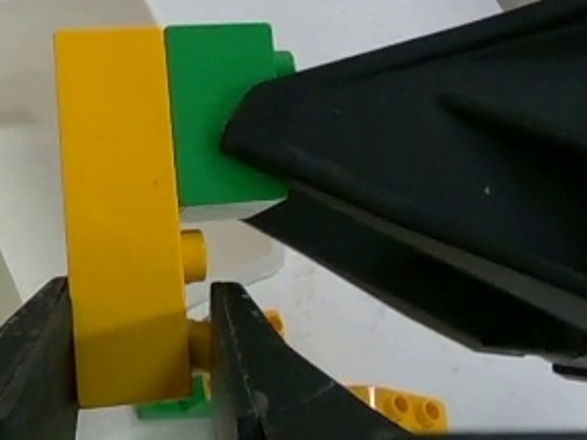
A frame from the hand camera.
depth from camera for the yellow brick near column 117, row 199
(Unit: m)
0.130 m
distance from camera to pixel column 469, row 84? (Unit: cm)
13.9 cm
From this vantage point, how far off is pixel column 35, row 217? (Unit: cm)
33.7 cm
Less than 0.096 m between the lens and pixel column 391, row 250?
nope
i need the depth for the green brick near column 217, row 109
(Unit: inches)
5.5 in
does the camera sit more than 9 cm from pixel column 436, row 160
yep
